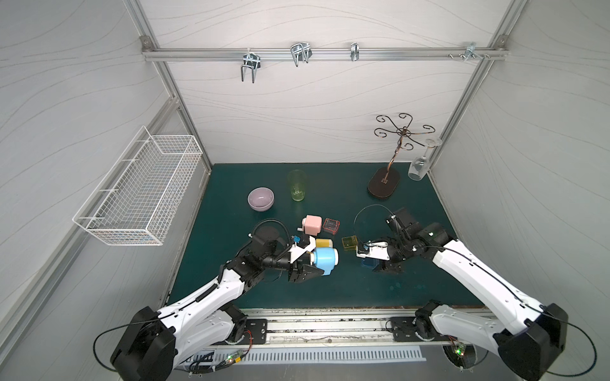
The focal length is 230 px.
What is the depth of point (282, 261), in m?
0.661
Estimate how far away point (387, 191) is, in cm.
111.8
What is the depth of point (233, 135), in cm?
112.5
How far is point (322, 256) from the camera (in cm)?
67.8
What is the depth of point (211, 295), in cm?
50.2
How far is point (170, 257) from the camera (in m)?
0.922
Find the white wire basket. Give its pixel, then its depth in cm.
(152, 177), 75.6 cm
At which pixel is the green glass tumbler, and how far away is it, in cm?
(296, 177), 100.9 cm
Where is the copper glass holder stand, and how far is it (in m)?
(385, 181), 1.144 m
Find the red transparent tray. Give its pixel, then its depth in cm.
(332, 227), 99.5 cm
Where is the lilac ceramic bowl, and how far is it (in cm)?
(261, 198), 104.7 cm
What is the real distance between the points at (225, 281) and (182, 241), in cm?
58.6
